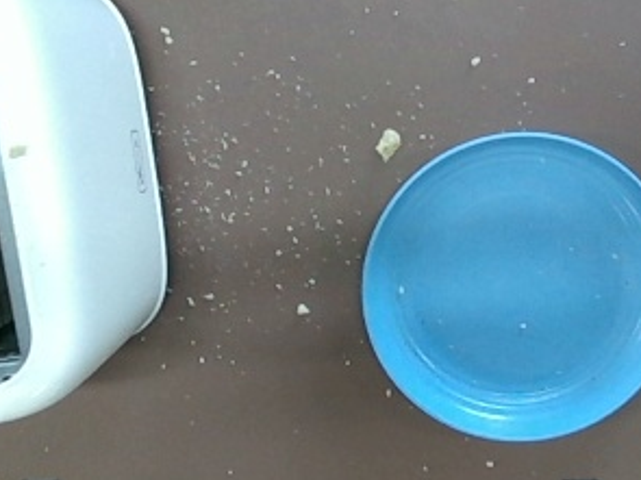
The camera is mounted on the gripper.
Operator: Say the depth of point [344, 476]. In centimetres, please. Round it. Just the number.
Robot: 58
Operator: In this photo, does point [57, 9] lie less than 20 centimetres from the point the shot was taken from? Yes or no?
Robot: No
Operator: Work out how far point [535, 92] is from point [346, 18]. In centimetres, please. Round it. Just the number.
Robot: 13
